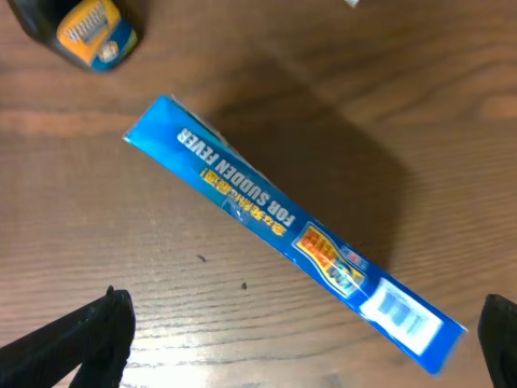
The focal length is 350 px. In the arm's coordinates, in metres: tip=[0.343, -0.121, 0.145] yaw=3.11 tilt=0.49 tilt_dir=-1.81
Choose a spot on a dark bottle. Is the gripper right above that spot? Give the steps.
Dark bottle: at (80, 27)
Spot straight below the gripper: (283, 252)
Gap right in the picture ~ -0.112 m
Gap up in the picture ~ 0.127 m
Picture right, in the arm's axes = (cos(yaw), sin(yaw)) = (cos(3.11), sin(3.11)) = (-1.000, 0.032)
Picture up, in the arm's axes = (-sin(yaw), cos(yaw)) = (-0.032, -1.000)
Move = gap right * picture right + gap up * picture up = -0.112 * (-1.000, 0.032) + 0.127 * (-0.032, -1.000) = (0.108, -0.131) m
Goal = tip + move = (0.343, -0.121) + (0.108, -0.131) = (0.451, -0.252) m
Distance to move = sqrt(0.108**2 + (-0.131)**2) = 0.170 m
Lined up (within 0.02 m)? 0.170 >= 0.02, so no
